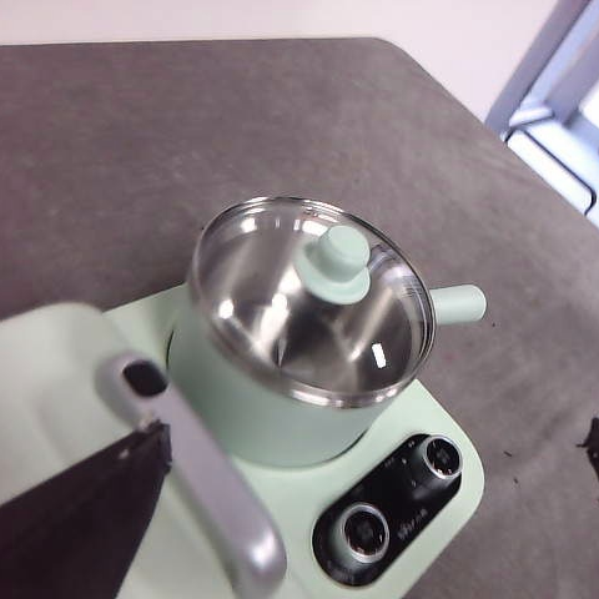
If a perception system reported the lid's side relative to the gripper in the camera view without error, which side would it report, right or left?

left

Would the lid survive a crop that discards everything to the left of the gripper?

no

